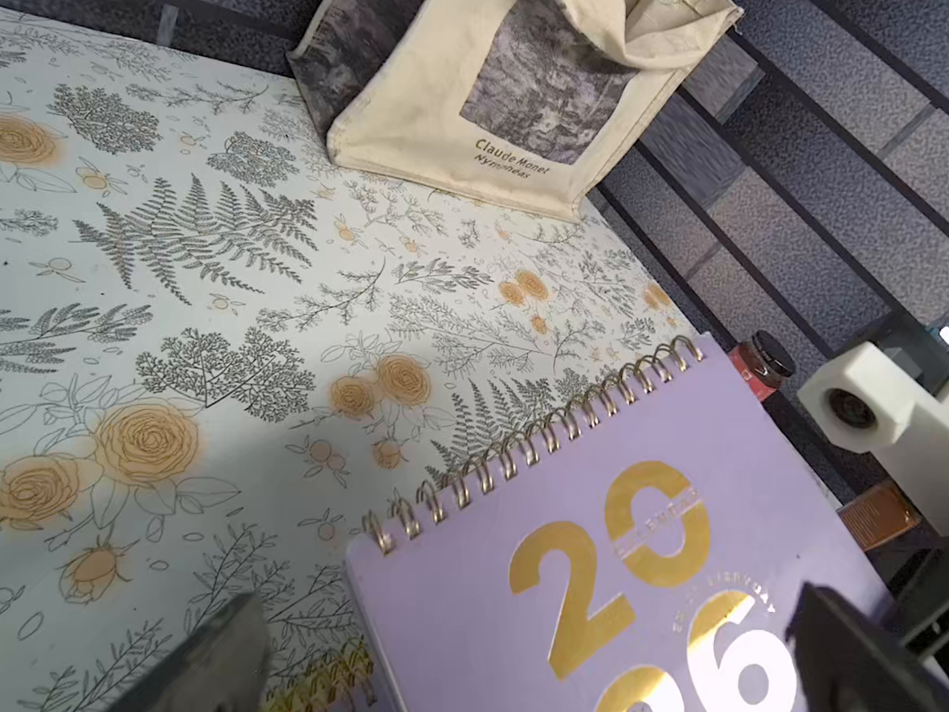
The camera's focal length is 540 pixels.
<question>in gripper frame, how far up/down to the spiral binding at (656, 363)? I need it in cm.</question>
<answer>2.1 cm down.</answer>
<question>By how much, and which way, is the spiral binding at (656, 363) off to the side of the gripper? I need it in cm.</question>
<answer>4.8 cm to the right.</answer>
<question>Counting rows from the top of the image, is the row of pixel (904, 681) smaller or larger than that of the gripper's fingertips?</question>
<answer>Larger.</answer>
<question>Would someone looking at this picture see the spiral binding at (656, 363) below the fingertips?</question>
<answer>No.</answer>
